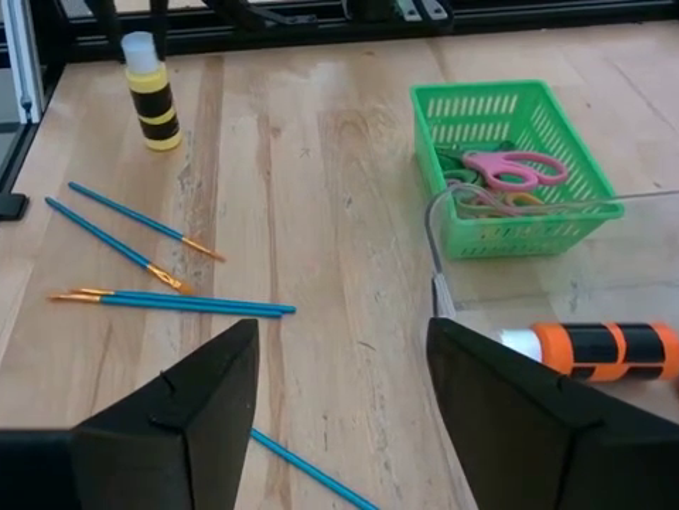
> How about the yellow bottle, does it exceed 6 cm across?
no
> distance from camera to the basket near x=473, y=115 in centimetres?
39.5
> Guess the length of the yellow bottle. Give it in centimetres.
10.2
